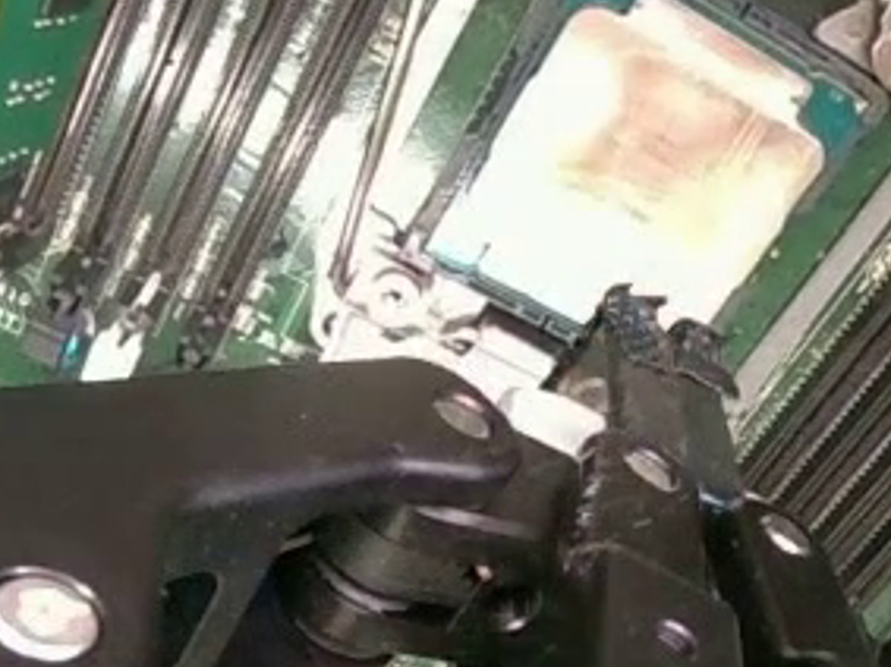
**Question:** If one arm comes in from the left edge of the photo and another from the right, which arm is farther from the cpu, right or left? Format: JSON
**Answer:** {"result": "left"}

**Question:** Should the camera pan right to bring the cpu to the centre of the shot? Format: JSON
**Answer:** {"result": "yes"}

